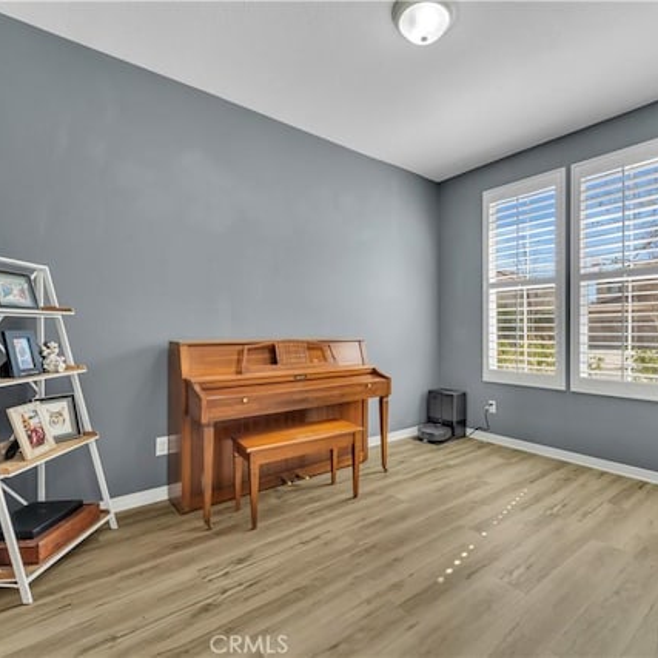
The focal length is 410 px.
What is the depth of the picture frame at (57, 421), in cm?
210.0
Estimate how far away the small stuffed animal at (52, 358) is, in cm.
204.1
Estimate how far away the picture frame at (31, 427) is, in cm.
190.3
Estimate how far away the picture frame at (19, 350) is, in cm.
195.7
